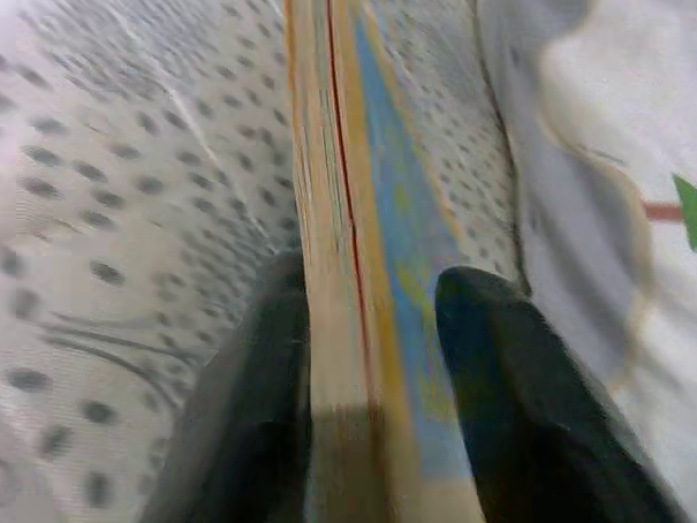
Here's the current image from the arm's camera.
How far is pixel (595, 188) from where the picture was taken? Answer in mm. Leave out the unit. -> 276
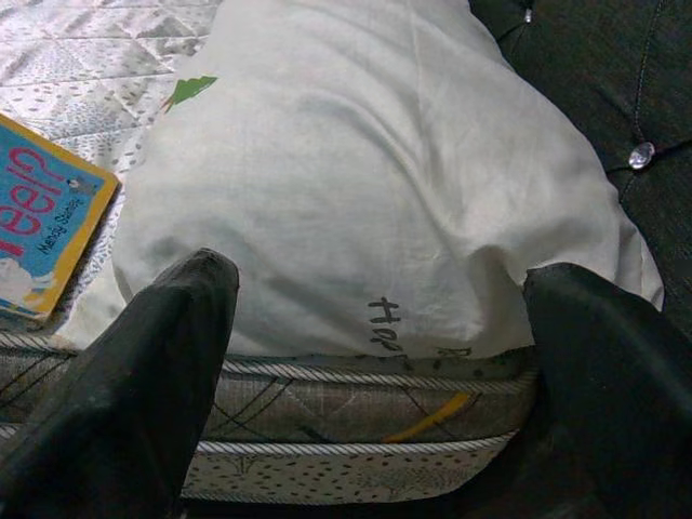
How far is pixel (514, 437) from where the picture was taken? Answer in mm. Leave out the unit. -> 378
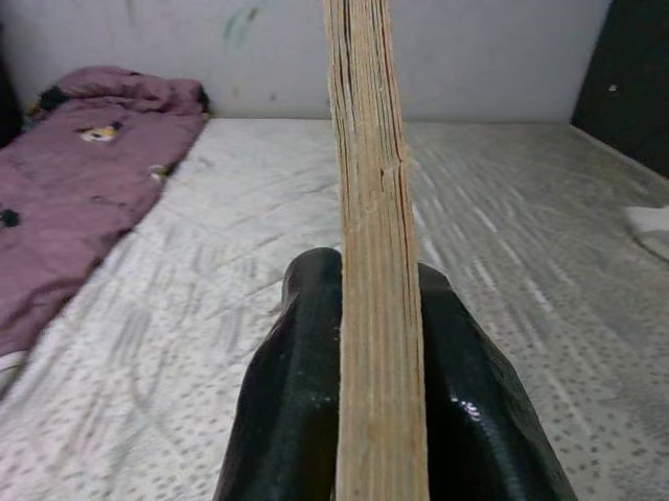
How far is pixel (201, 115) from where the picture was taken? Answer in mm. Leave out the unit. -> 1323
